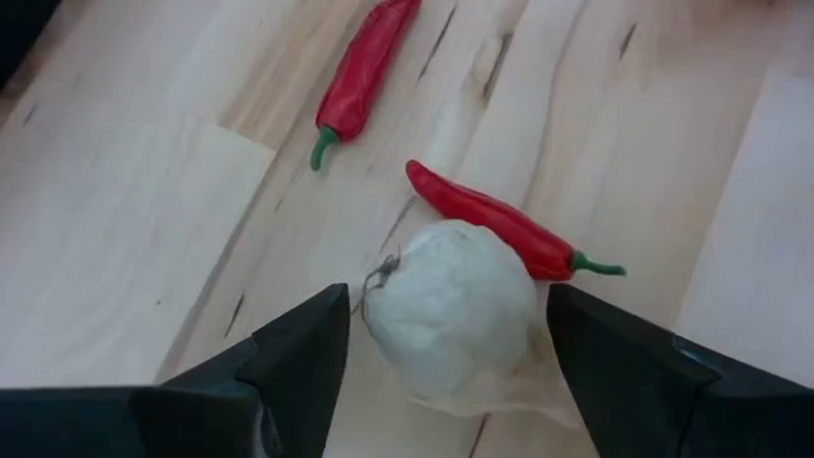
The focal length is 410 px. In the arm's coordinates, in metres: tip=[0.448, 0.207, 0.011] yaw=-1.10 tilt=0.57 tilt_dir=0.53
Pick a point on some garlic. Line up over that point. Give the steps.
Garlic: pixel (453, 316)
Going straight down, the gripper lands at: (449, 305)
Offset right in the picture ≈ 0.000 m
Offset up in the picture ≈ -0.003 m
Picture right, in the arm's axes = (cos(yaw), sin(yaw)) = (cos(-1.10), sin(-1.10)) = (0.454, -0.891)
Picture up, in the arm's axes = (-sin(yaw), cos(yaw)) = (0.891, 0.454)
Move = offset right × picture right + offset up × picture up = 0.000 × (0.454, -0.891) + (-0.003) × (0.891, 0.454) = (-0.003, -0.001) m
New position = tip + move = (0.448, 0.207) + (-0.003, -0.001) = (0.445, 0.206) m
Distance to move = √((-0.003)² + (-0.001)²) = 0.003 m
Lined up to begin with (within 0.02 m)? 0.003 < 0.02, so yes
